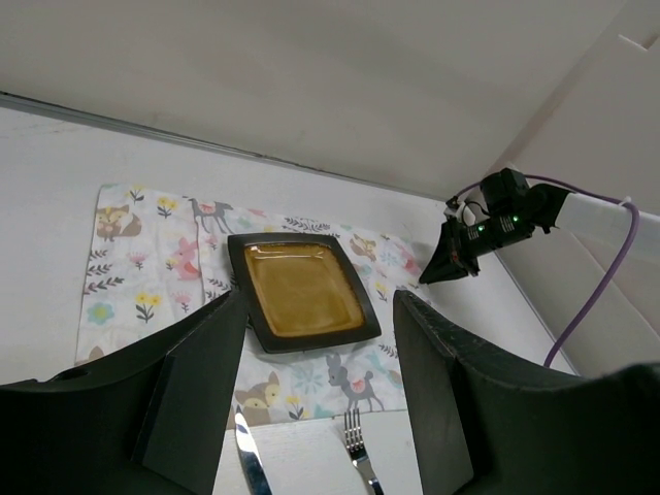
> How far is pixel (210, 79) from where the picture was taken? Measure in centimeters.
Pixel (210, 79) appears at a camera distance of 67.0 centimeters.
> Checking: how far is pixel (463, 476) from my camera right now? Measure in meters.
Looking through the camera, pixel (463, 476) is about 0.075 meters away.
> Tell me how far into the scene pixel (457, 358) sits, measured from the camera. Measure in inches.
From where the picture was taken, pixel (457, 358) is about 3.2 inches away.
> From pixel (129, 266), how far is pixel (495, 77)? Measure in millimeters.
The estimated distance from pixel (495, 77) to pixel (129, 266) is 766 millimeters.
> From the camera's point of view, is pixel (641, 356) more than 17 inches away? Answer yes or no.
Yes
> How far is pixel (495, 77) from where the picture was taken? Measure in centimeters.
The range from the camera to pixel (495, 77) is 81.9 centimeters.
